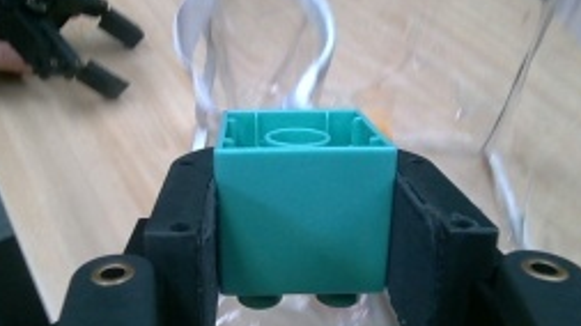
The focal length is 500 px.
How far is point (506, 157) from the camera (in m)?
0.410
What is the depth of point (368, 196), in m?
0.088
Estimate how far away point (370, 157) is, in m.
0.087
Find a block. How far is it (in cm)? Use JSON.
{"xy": [301, 210], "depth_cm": 8.9}
